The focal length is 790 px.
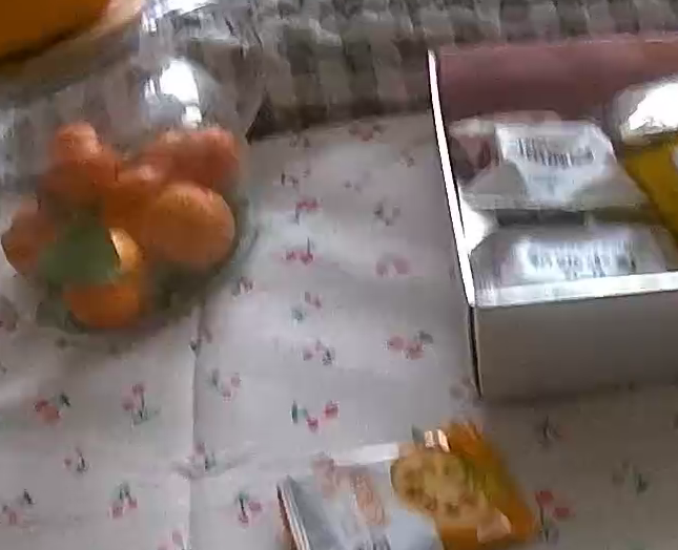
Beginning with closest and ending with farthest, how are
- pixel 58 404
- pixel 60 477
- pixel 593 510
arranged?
pixel 593 510, pixel 60 477, pixel 58 404

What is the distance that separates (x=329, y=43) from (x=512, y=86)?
0.336 feet

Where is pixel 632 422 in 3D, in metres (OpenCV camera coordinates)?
(0.097, 0.048, 0.244)

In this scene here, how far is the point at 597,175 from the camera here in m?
0.306

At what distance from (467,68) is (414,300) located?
5.46 inches

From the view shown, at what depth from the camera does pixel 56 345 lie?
337mm

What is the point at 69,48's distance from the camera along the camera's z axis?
11.17 inches

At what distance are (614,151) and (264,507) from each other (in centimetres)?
20.1

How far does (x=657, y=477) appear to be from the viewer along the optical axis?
0.741ft

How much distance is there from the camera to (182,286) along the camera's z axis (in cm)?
34.3

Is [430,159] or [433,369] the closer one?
[433,369]

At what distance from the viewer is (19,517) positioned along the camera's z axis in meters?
0.267

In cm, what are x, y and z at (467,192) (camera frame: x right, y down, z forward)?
(5.0, -3.3, 30.7)

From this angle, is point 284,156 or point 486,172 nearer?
point 486,172

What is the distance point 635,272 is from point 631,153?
2.45 inches

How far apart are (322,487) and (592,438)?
90mm

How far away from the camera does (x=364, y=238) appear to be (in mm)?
345

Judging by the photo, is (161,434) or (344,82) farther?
(344,82)

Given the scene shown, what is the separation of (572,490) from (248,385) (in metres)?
0.127

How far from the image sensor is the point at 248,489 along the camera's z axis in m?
0.257

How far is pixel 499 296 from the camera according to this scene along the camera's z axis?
0.763 feet

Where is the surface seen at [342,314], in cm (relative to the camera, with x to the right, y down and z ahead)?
(0.1, 1.6, 31.4)

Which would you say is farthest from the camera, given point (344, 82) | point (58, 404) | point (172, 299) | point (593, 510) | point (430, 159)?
point (344, 82)
